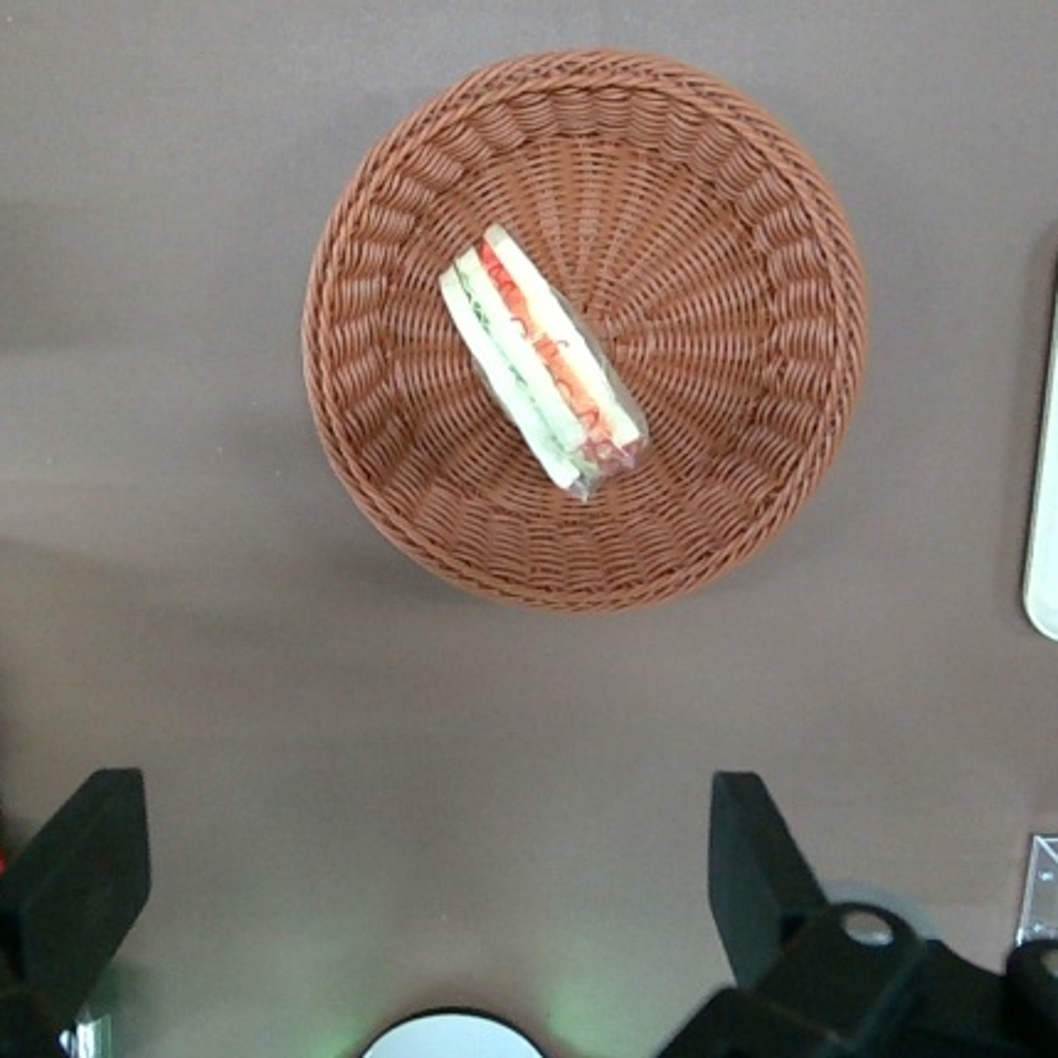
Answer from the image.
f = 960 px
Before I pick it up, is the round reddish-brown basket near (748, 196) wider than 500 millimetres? no
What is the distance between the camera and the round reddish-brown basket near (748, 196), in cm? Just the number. 50.4
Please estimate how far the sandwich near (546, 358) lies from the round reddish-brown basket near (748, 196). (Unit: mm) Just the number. 150
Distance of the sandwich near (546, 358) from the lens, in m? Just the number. 0.458
